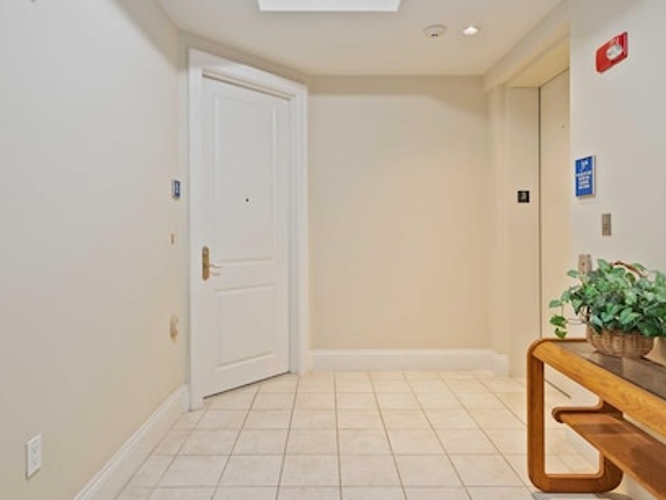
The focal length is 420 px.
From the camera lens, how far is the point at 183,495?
1897 millimetres

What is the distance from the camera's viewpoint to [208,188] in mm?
2828

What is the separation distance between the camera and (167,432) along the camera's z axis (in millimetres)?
2462

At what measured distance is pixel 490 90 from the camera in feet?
11.2

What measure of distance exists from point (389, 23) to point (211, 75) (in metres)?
1.22

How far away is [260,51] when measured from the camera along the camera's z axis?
9.62 feet

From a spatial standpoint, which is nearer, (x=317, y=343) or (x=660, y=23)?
(x=660, y=23)

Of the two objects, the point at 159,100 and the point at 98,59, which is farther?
the point at 159,100

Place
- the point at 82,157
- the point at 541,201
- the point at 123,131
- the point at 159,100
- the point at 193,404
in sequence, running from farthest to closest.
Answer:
the point at 541,201
the point at 193,404
the point at 159,100
the point at 123,131
the point at 82,157

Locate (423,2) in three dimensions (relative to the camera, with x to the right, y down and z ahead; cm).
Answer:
(50, -138, 231)

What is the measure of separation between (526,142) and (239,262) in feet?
7.82

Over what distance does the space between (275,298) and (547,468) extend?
6.63 ft

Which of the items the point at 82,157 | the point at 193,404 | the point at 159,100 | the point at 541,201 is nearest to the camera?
the point at 82,157

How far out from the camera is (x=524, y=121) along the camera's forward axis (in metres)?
3.29

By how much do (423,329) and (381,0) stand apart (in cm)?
246

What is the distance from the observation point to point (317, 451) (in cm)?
228

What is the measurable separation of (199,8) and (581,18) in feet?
6.78

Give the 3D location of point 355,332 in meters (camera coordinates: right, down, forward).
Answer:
(0.18, 0.68, 3.55)

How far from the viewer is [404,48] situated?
9.54 feet

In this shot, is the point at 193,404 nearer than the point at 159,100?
No

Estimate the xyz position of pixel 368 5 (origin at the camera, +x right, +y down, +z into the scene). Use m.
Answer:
(0.20, -1.40, 2.35)

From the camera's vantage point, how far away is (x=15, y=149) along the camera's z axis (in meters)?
1.25

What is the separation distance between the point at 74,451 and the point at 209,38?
246 centimetres
